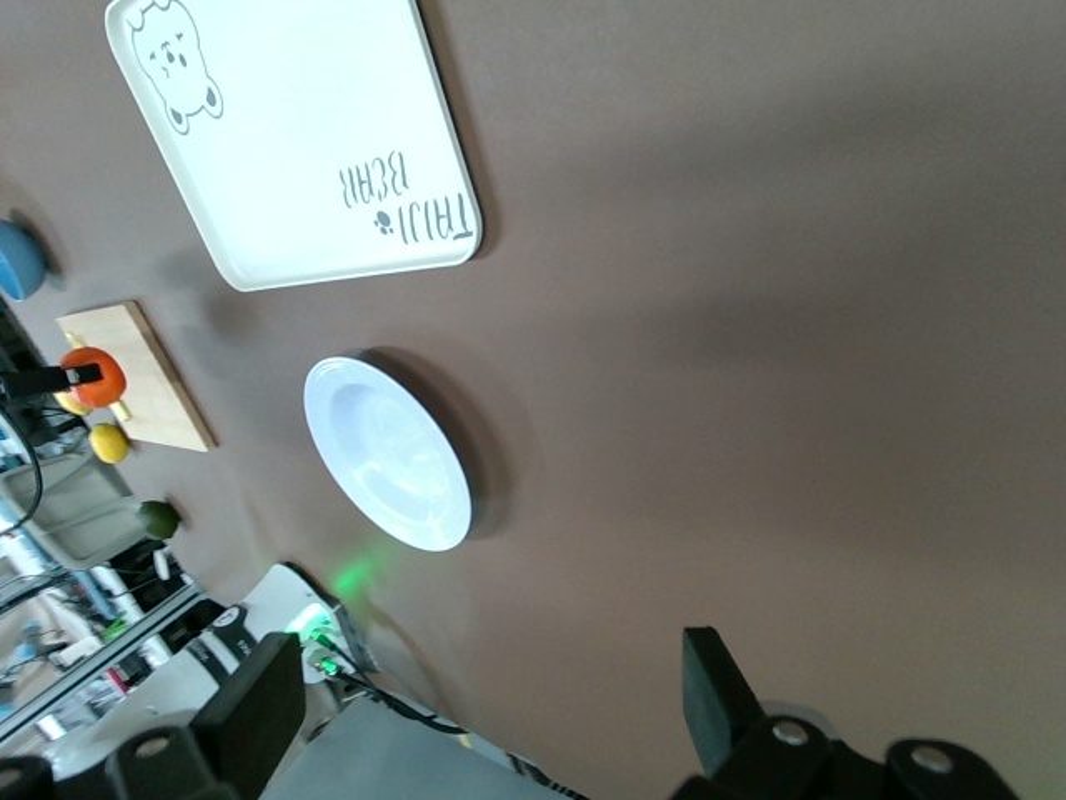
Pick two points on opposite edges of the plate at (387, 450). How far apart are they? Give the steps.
True size ≈ 21.9 cm
Opposite edges: (317, 363), (457, 544)
Size in the image = sqrt((457 - 317)^2 + (544 - 363)^2) = 229 px
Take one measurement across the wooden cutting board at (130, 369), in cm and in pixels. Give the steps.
True size ≈ 23.6 cm
Opposite edges: (96, 311), (175, 446)
Size in the image = sqrt((175 - 96)^2 + (446 - 311)^2) = 156 px
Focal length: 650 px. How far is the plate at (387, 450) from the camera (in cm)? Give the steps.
Depth = focal length * true size / size in the image = 650 * 21.9 / 229 = 62.2 cm
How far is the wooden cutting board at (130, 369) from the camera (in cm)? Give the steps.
Depth = focal length * true size / size in the image = 650 * 23.6 / 156 = 98.3 cm
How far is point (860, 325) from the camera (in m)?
0.334
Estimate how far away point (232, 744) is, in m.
0.114
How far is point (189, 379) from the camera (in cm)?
91.1
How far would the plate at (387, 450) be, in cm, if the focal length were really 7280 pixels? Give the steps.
Depth = focal length * true size / size in the image = 7280 * 21.9 / 229 = 696.2 cm
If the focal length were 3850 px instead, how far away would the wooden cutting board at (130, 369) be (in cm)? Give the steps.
Depth = focal length * true size / size in the image = 3850 * 23.6 / 156 = 582.4 cm
